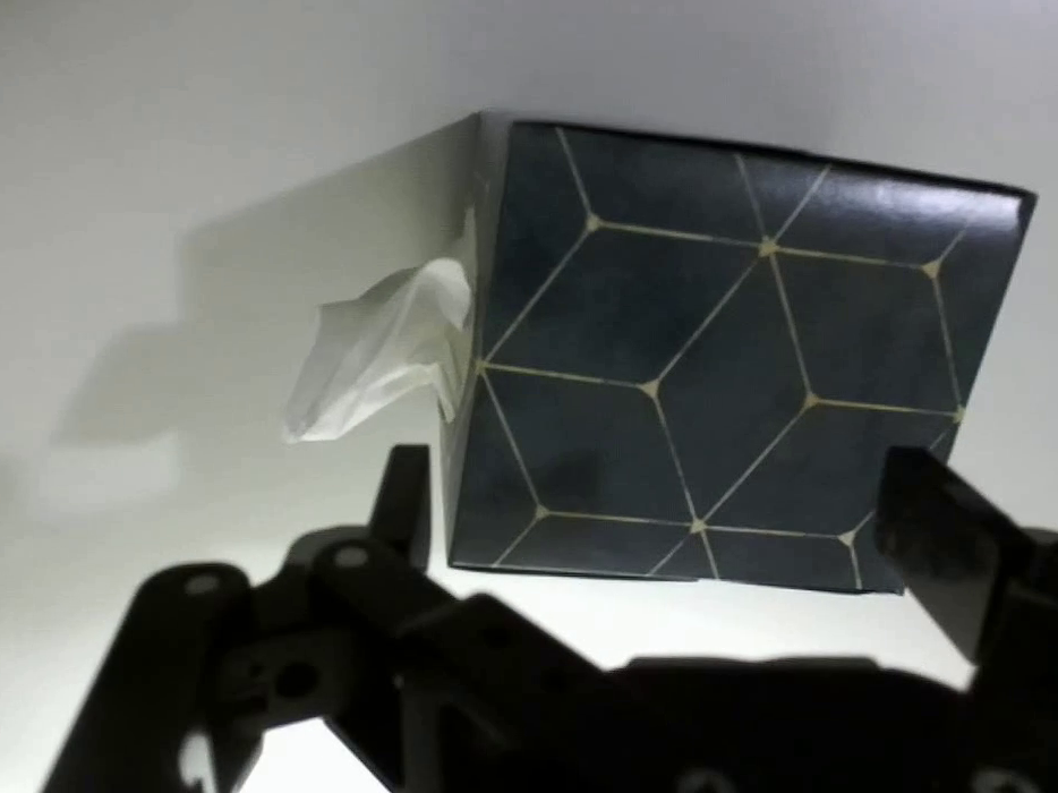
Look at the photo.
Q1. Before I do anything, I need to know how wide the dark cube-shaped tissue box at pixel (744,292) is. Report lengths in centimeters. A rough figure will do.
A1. Close to 13 cm.

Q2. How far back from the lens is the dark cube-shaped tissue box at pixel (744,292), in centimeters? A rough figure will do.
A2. That's 20 cm.

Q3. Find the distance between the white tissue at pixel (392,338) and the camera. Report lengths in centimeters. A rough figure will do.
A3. 20 cm, roughly.

